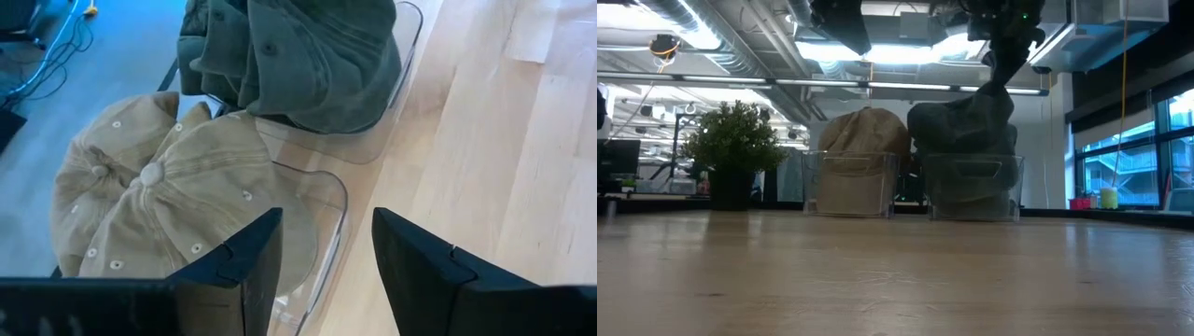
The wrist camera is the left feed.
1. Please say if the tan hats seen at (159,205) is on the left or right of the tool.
left
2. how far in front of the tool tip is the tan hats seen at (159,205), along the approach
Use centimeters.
9.1
